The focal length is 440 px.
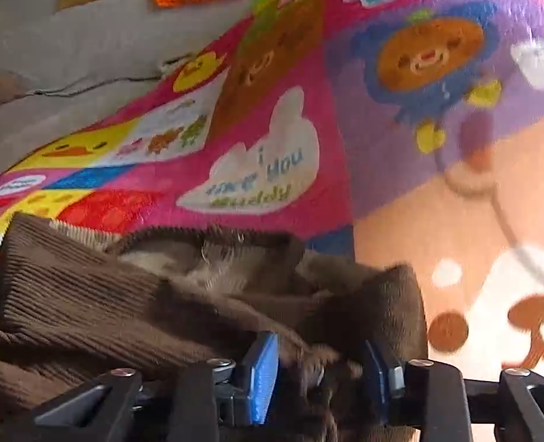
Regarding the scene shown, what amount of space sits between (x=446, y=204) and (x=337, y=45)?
0.20m

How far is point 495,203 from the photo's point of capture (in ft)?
0.67

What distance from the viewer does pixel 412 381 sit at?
9.1 cm

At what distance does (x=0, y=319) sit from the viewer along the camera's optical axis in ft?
0.60

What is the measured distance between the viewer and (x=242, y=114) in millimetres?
464

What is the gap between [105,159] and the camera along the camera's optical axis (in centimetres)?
58.1

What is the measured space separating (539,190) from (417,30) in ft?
0.57

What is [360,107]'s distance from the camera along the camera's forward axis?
31.0 centimetres

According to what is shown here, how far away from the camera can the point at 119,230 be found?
35.3 centimetres

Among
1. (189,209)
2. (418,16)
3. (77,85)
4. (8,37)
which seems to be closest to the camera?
(418,16)

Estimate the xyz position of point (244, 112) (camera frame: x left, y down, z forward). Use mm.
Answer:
(30, -116, 462)

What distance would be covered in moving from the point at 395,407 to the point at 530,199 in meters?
0.15

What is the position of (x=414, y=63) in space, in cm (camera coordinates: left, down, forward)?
(-9.7, -11.1, 28.2)

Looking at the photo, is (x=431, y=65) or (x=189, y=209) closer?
(x=431, y=65)

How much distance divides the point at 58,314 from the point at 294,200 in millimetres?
201

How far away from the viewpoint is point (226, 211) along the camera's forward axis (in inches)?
14.11

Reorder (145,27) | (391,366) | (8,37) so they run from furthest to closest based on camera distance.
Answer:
(8,37) → (145,27) → (391,366)

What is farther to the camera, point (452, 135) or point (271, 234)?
point (271, 234)

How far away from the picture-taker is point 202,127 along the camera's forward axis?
54.1 centimetres

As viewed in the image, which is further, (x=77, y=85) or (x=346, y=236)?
(x=77, y=85)

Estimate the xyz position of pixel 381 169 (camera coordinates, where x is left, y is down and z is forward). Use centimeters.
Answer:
(-7.0, -3.4, 27.7)

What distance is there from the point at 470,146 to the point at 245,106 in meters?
0.29

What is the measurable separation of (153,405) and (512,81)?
245 mm
